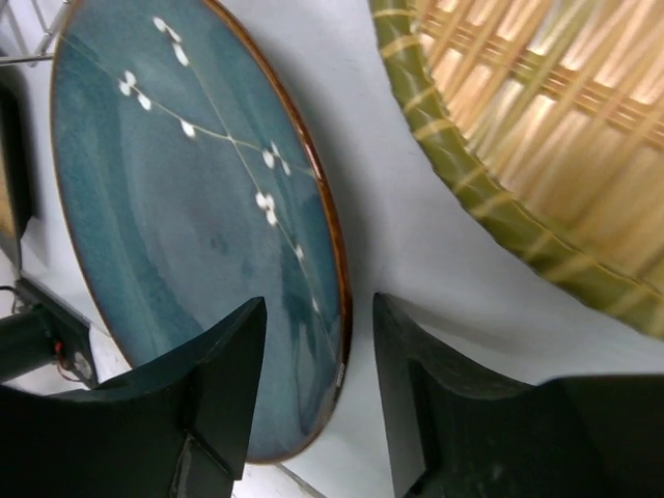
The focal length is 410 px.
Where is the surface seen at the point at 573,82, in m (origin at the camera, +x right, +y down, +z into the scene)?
(0.050, -0.035, 0.085)

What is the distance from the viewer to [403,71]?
0.336 feet

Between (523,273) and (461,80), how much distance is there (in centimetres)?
5.5

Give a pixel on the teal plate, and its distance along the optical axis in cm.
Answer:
[176, 176], 19.0 cm

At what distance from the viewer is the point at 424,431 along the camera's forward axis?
7.0 centimetres

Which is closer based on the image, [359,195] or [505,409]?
[505,409]

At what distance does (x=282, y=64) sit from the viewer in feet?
0.482

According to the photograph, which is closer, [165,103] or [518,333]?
[518,333]

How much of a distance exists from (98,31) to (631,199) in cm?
21.2

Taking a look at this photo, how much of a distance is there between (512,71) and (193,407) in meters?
0.096

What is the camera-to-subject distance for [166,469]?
0.065m

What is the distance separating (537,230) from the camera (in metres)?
0.092

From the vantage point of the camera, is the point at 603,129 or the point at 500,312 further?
the point at 500,312

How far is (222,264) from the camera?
190 mm

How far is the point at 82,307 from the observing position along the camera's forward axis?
0.368 metres

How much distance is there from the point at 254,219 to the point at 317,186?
0.150 feet

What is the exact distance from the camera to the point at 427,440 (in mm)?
68

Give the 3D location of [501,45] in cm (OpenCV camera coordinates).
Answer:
(3.8, -4.6, 9.1)
